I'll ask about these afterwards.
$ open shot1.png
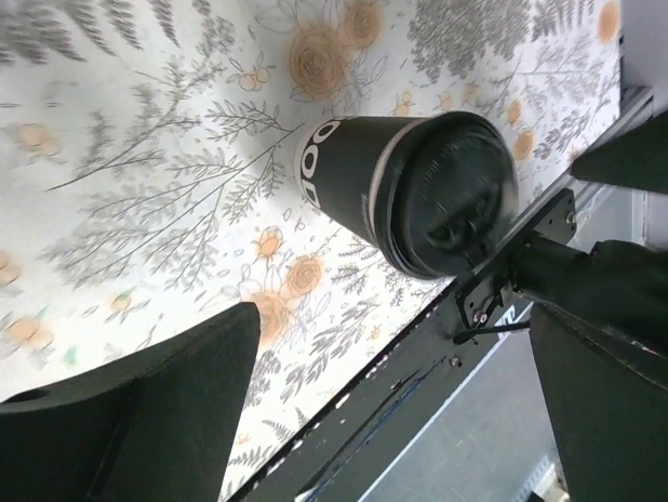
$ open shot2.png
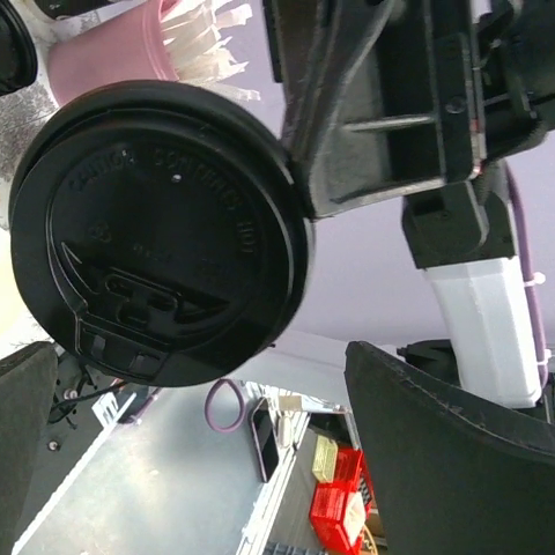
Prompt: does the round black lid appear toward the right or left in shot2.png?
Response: Left.

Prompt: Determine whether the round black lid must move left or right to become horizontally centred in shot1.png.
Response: Left.

